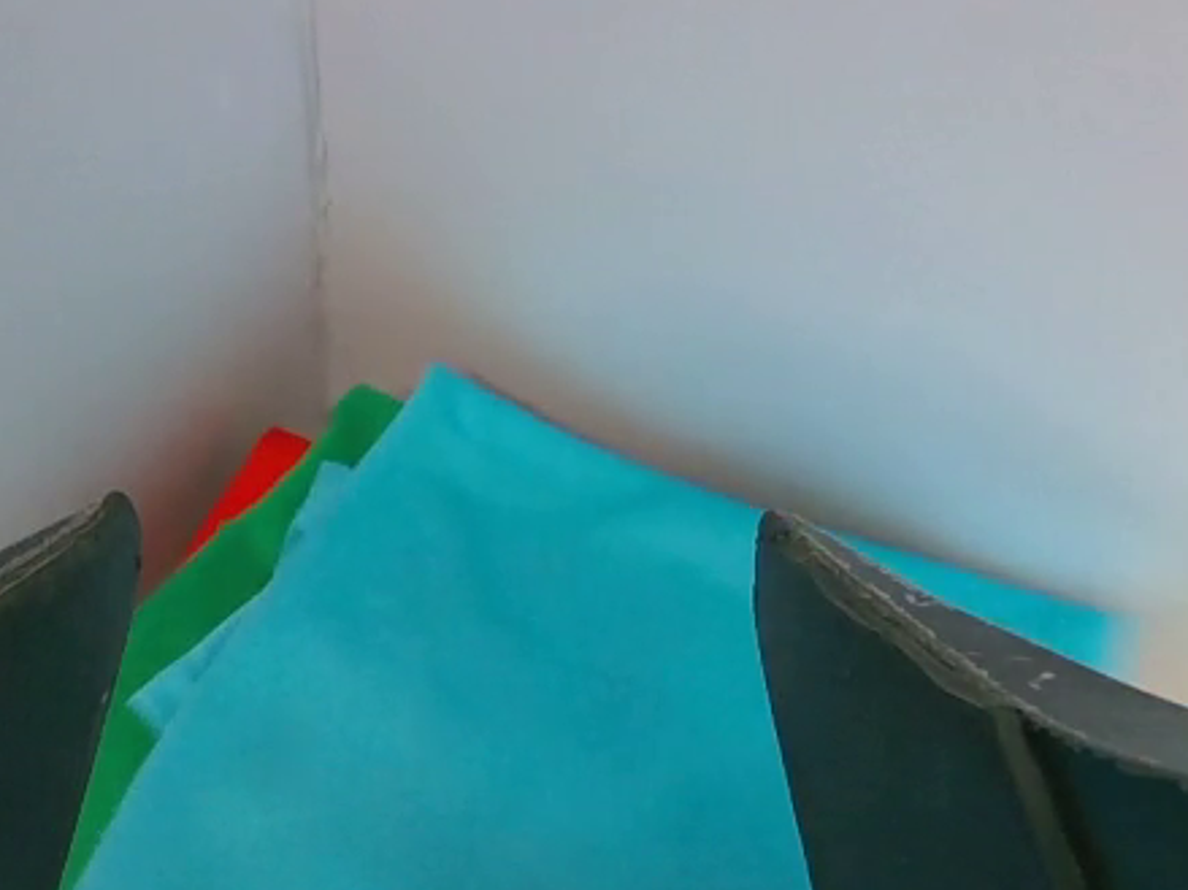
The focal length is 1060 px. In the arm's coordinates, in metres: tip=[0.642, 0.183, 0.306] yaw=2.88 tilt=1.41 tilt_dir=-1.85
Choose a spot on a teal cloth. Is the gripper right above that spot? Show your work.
Teal cloth: at (464, 804)
Where the gripper would land: (419, 743)
Error right in the picture: about 0.011 m
Error up in the picture: about -0.016 m
Picture right, in the arm's axes = (cos(yaw), sin(yaw)) = (cos(2.88), sin(2.88)) = (-0.966, 0.259)
Picture up, in the arm's axes = (-sin(yaw), cos(yaw)) = (-0.259, -0.966)
Move = error right * picture right + error up * picture up = 0.011 * (-0.966, 0.259) + (-0.016) * (-0.259, -0.966) = (-0.006, 0.018) m
Target = tip + move = (0.642, 0.183) + (-0.006, 0.018) = (0.636, 0.201) m
Distance to move = sqrt((-0.006)^2 + 0.018^2) = 0.019 m
Lined up (within 0.02 m)? 0.019 < 0.02, so yes
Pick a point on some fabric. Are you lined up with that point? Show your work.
Fabric: at (223, 577)
Where the gripper would land: (419, 743)
Error right in the picture: about -0.056 m
Error up in the picture: about 0.048 m
Picture right, in the arm's axes = (cos(yaw), sin(yaw)) = (cos(2.88), sin(2.88)) = (-0.966, 0.259)
Picture up, in the arm's axes = (-sin(yaw), cos(yaw)) = (-0.259, -0.966)
Move = error right * picture right + error up * picture up = -0.056 * (-0.966, 0.259) + 0.048 * (-0.259, -0.966) = (0.042, -0.061) m
Target = tip + move = (0.642, 0.183) + (0.042, -0.061) = (0.684, 0.122) m
Distance to move = sqrt(0.042^2 + (-0.061)^2) = 0.074 m
Lined up (within 0.02 m)? 0.074 >= 0.02, so no
